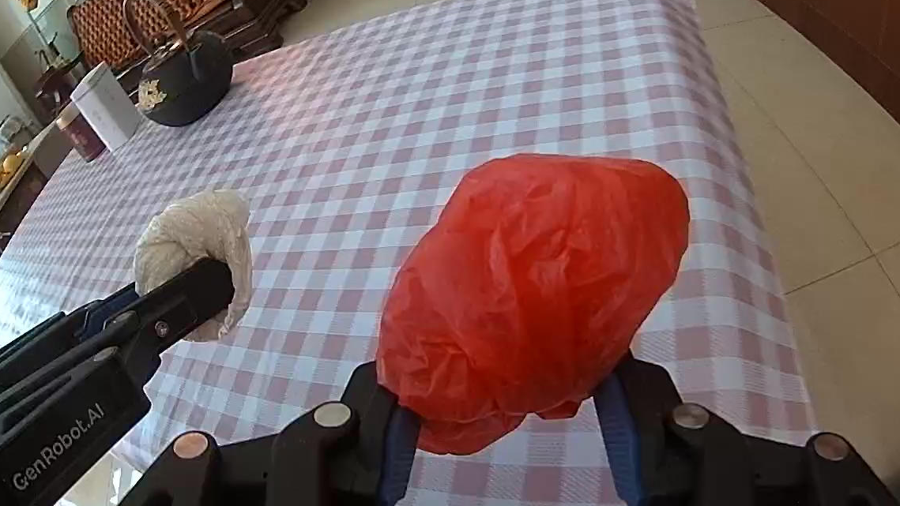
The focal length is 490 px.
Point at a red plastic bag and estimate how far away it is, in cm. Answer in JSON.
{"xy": [521, 300], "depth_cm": 8.0}
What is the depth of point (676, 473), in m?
0.066
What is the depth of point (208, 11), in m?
1.805
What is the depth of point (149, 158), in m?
0.511
